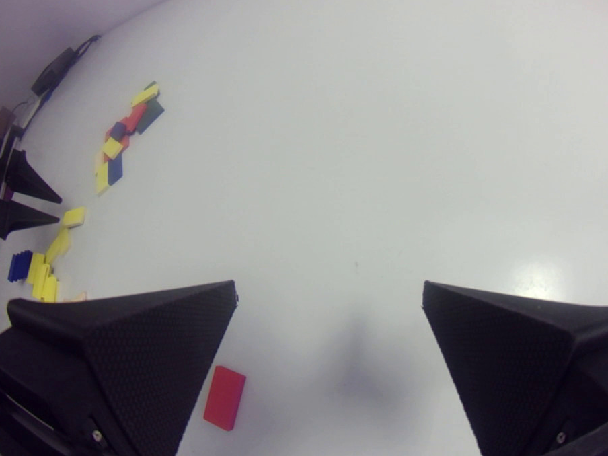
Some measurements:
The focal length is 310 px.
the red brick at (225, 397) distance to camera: 6.8 inches
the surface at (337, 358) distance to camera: 6.6 inches
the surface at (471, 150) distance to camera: 7.5 inches
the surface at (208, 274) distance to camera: 8.5 inches
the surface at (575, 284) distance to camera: 5.2 inches
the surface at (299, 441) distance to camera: 6.1 inches
